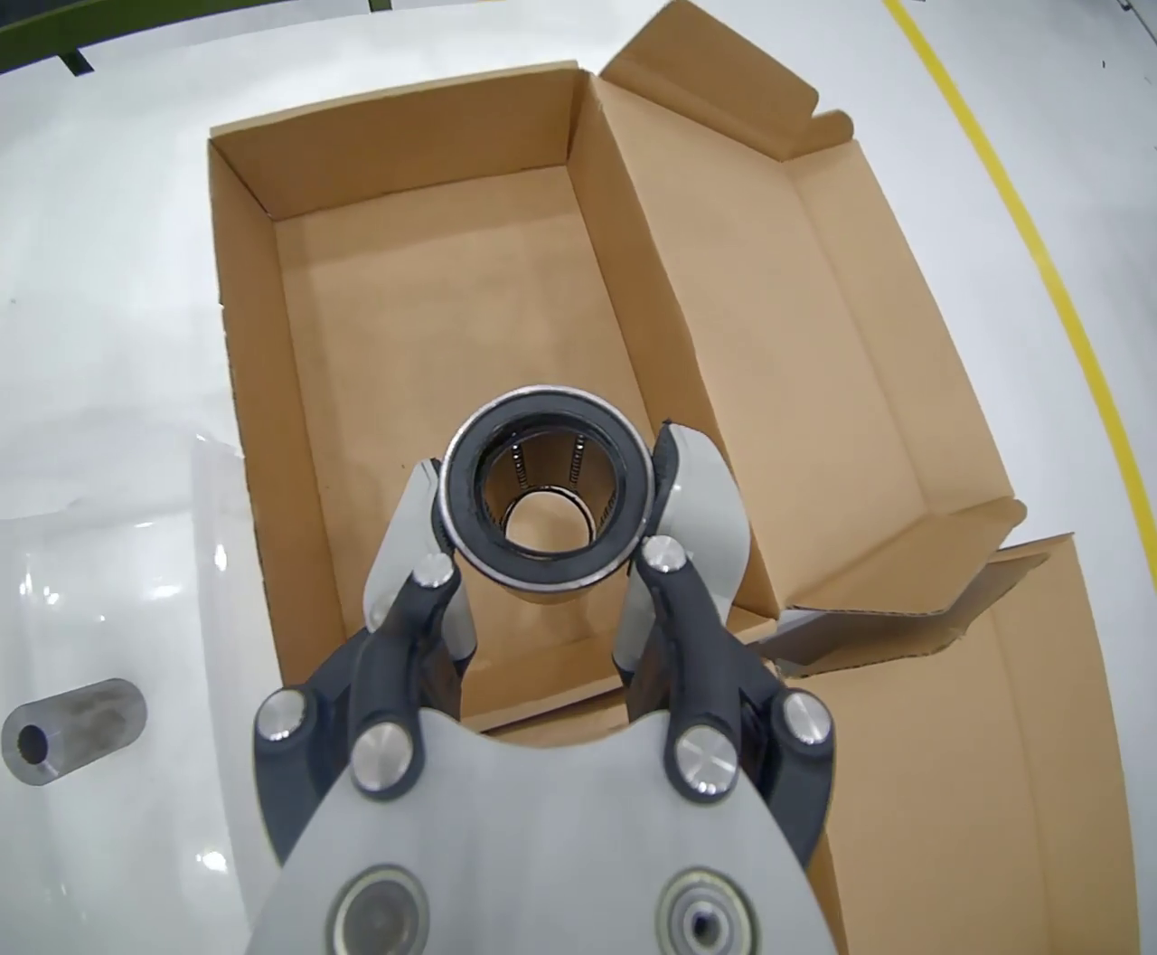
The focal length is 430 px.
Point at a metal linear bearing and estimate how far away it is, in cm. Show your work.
Location: (543, 561)
Opposite edges: (538, 593), (554, 386)
Size in pixels = sqrt((554 - 538)**2 + (593 - 386)**2) = 208 px
Real size ~ 5.2 cm
Distance = focal length * real size / size in pixels = 430 * 5.2 / 208 = 10.8 cm
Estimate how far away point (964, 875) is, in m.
0.202
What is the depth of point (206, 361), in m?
0.261
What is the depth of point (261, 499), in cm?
18.9
